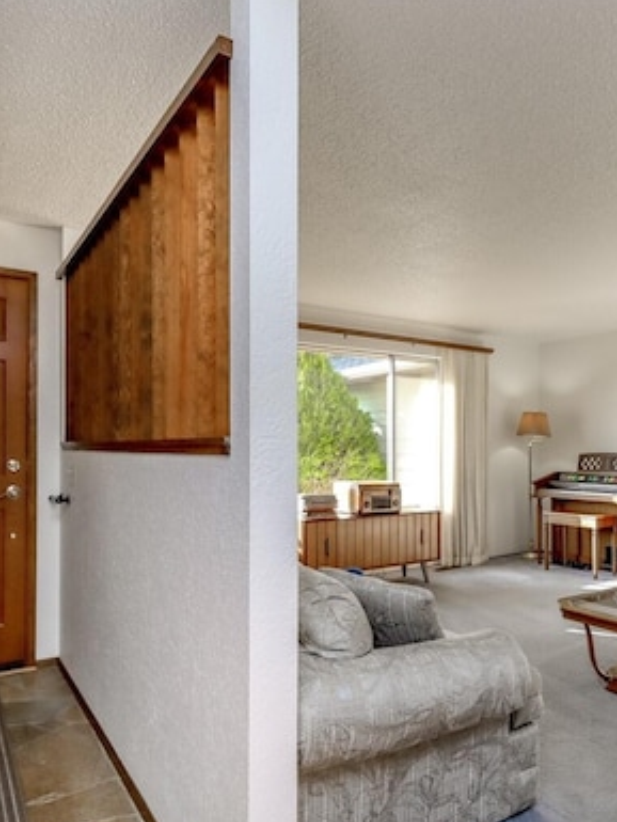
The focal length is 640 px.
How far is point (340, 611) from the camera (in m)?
1.74
